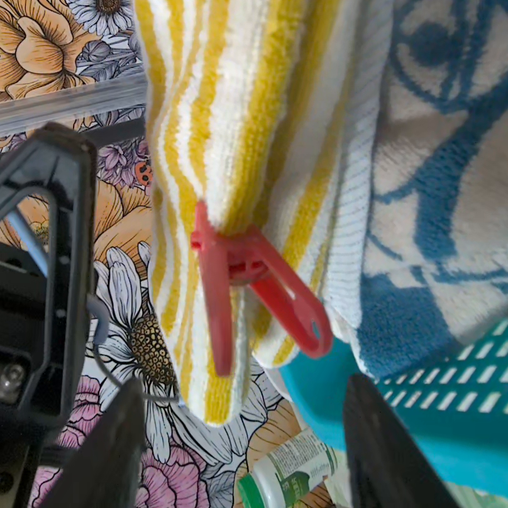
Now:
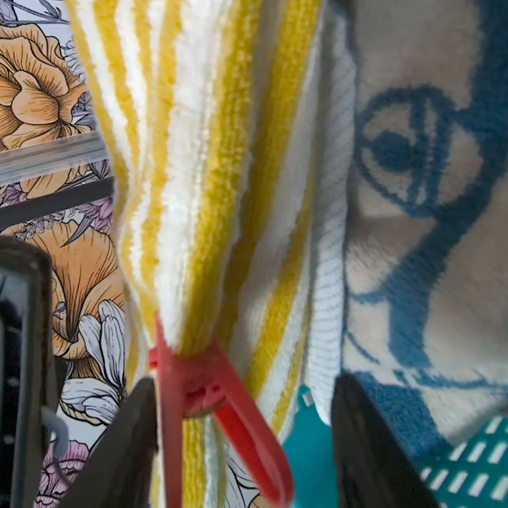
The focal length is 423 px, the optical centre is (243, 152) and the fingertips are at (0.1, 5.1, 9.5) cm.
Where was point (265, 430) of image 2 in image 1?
[305, 292]
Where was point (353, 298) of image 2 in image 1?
[378, 199]
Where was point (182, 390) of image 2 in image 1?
[226, 262]
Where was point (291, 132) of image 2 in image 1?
[337, 15]
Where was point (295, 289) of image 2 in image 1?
[326, 187]
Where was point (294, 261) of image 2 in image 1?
[328, 156]
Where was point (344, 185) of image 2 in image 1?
[378, 84]
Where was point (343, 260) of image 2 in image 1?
[372, 161]
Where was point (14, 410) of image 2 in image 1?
[65, 286]
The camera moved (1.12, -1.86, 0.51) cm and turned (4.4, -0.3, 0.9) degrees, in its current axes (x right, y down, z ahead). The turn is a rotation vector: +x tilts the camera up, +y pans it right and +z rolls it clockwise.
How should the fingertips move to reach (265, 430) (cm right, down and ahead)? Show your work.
Same point in image 1: (305, 292)
Lens distortion: small, but non-square pixels can throw off triangulation
Depth ≈ 9.3 cm
Right of the camera ≈ 0.5 cm
Down from the camera ≈ 5.7 cm
From the fingertips = (right, down, depth) - fingertips = (0.5, 5.7, 9.3) - (0.1, 5.1, 9.5) = (0.4, 0.6, -0.2) cm
Between the fingers? yes
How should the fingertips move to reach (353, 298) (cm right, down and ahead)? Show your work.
Same point in image 1: (378, 199)
Lens distortion: small, but non-square pixels can throw off triangulation
Depth ≈ 13.5 cm
Right of the camera ≈ 3.5 cm
Down from the camera ≈ 4.3 cm
From the fingertips = (right, down, depth) - fingertips = (3.5, 4.3, 13.5) - (0.1, 5.1, 9.5) = (3.4, -0.8, 4.0) cm
Between the fingers? no
